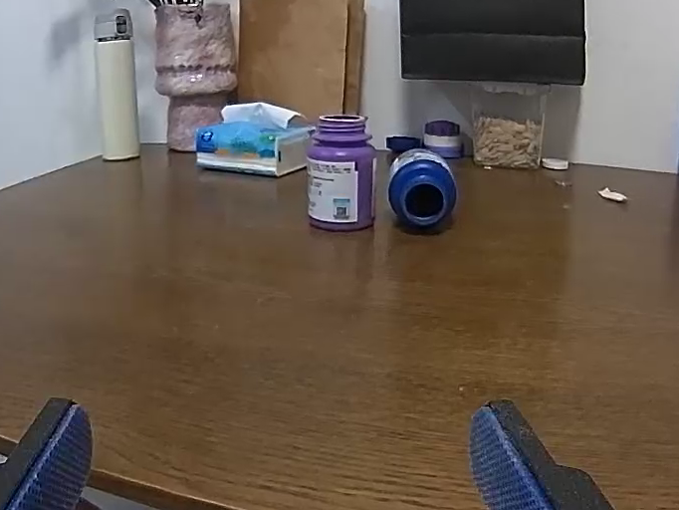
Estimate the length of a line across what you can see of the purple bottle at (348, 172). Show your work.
Real size ≈ 6.0 cm
Edge pixels: (308, 172), (375, 173)
Apparent size = √((375 - 308)² + (173 - 172)²) = 67 px
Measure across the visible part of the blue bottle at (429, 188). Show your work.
Real size ≈ 6.3 cm
Edge pixels: (387, 188), (457, 188)
Apparent size = 457 - 387 = 70 px
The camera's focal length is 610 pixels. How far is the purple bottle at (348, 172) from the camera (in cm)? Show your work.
Distance from the camera = focal length · real size / apparent size = 610 · 6.0 / 67 = 54.6 cm
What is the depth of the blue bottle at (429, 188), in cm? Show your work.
Distance from the camera = focal length · real size / apparent size = 610 · 6.3 / 70 = 54.9 cm
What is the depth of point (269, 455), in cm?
25.5
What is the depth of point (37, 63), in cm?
115.9
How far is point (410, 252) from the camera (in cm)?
49.5
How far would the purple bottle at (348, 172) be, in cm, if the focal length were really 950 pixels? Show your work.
Distance from the camera = focal length · real size / apparent size = 950 · 6.0 / 67 = 85.1 cm
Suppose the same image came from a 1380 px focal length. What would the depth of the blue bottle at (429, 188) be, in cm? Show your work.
Distance from the camera = focal length · real size / apparent size = 1380 · 6.3 / 70 = 124.2 cm
